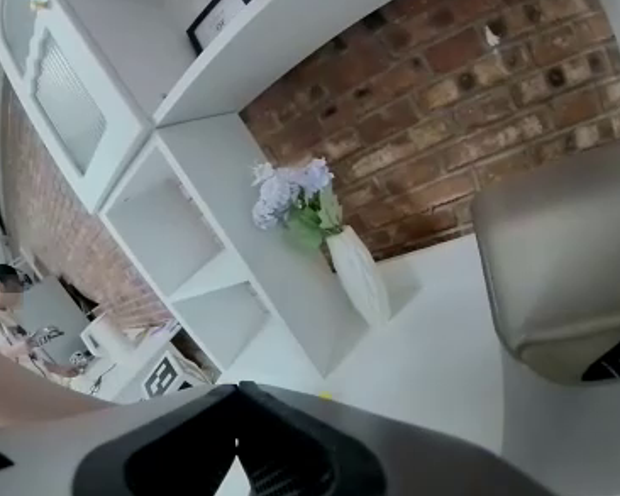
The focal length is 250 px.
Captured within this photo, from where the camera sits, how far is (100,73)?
23.6 cm

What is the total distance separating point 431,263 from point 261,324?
45.4cm

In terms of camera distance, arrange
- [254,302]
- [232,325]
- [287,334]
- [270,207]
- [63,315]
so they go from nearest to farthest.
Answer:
[270,207]
[287,334]
[232,325]
[254,302]
[63,315]

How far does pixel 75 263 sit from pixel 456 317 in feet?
6.785

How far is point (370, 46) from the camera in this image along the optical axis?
1.377 feet

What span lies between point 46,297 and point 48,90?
2112 mm

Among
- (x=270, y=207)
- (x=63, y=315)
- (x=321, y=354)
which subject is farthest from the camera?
(x=63, y=315)

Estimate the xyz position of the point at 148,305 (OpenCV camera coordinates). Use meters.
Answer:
(-0.860, 0.315, 1.177)

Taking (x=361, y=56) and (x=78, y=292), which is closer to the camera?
(x=361, y=56)

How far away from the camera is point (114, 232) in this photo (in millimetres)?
435

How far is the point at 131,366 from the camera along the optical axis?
0.912 m

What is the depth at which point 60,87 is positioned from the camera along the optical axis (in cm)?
27.9

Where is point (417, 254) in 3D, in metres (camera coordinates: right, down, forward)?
(0.220, 0.013, 0.530)

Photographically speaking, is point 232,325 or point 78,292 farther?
point 78,292

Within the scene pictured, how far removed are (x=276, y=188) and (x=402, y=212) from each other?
13.22 inches

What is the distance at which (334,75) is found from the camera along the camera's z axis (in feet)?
1.517

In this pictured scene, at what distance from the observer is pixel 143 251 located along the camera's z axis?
0.474 m

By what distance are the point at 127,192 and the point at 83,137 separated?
134mm

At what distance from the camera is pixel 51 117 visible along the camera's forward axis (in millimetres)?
314

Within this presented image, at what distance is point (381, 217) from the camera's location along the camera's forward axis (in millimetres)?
588

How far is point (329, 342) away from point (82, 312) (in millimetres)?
2303

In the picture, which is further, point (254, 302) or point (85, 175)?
point (254, 302)

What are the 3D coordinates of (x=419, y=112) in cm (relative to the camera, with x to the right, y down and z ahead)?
(21.4, -25.0, 46.1)
